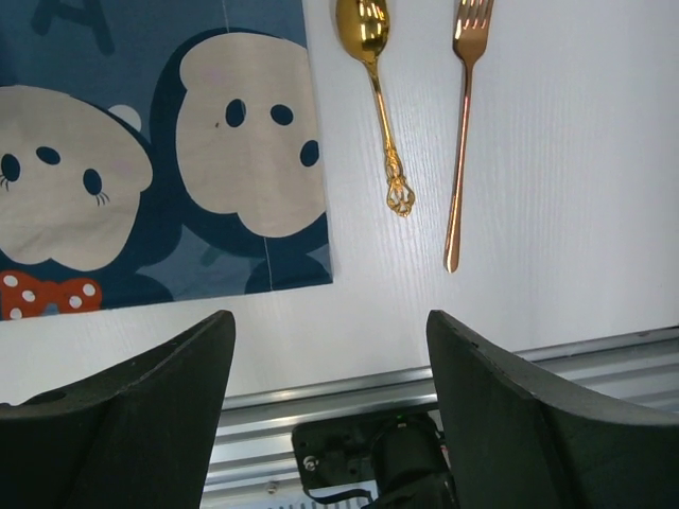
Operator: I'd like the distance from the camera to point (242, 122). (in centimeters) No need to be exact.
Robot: 29
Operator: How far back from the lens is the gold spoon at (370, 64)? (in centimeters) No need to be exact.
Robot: 28
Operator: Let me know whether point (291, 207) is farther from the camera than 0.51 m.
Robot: No.
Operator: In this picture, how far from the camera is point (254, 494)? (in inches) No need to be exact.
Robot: 16
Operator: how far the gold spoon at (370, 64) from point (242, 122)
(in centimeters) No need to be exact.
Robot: 10
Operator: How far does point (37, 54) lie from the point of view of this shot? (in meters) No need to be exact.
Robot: 0.27
